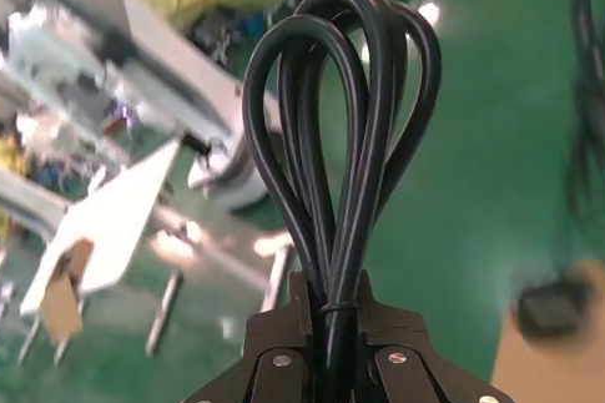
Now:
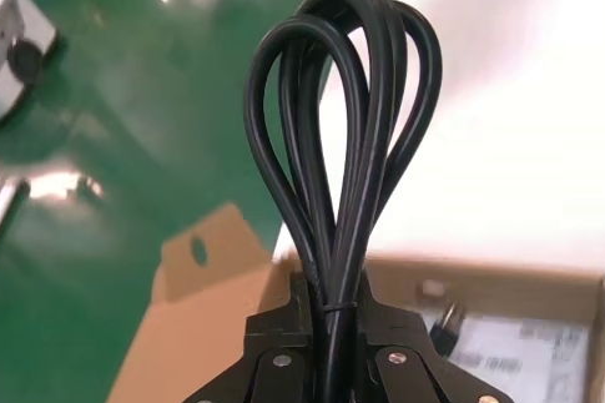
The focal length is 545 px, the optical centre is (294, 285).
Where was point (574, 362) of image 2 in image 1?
out of view
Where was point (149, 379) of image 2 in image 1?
[525, 387]
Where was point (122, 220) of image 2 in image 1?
[382, 266]
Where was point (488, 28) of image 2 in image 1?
out of view
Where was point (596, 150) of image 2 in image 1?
out of view
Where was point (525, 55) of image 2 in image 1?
out of view
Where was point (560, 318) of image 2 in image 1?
out of view
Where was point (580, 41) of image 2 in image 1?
out of view
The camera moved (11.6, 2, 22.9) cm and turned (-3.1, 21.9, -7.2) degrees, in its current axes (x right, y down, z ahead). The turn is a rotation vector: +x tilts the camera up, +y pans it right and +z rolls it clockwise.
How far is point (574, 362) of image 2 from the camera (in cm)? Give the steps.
In image 1: out of view, so can't triangulate
Depth by eye ≈ 28.9 cm
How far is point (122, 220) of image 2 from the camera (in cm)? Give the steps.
In image 1: (382, 266)
Lens distortion: small
With the camera's turn undone = (382, 266) rotated by (3.1, -21.9, 7.2) degrees = (175, 234)
Disparity in x = 175 - 122 = 53 px
Pixels from centre = 175 - 294 = -119 px
Depth = (focal length * move right - pixels from centre * move ahead) / disparity = (545 * 11.6 - (-119) * 22.9) / 53 = (6322 - (-2725.1)) / 53 = 9047.1 / 53 = 170.7 cm
